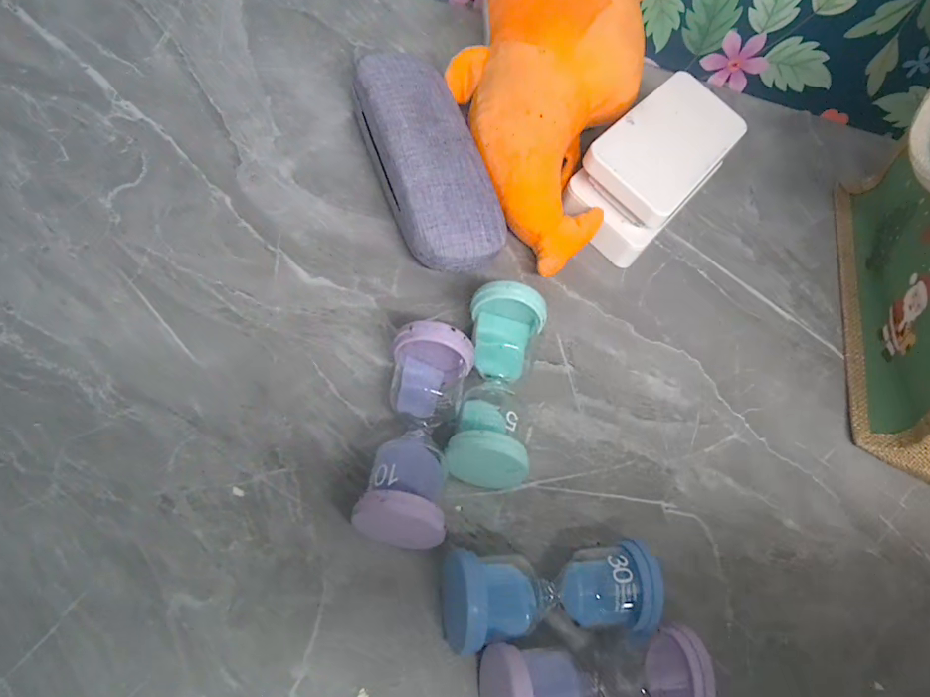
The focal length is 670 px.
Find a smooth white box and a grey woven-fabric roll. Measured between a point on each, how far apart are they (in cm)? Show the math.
Smooth white box: pixel (673, 138), depth ~ 45.1 cm
Grey woven-fabric roll: pixel (421, 146), depth ~ 39.7 cm
Offset in the image plane ~ 16.7 cm
Depth offset = 45.1 - 39.7 = 5.4 cm
Total distance = sqrt(offset in the image plane**2 + depth offset**2) = sqrt(16.7**2 + 5.4**2) = 17.6 cm
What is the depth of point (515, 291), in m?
0.365
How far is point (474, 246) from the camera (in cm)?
38.6
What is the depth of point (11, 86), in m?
0.374
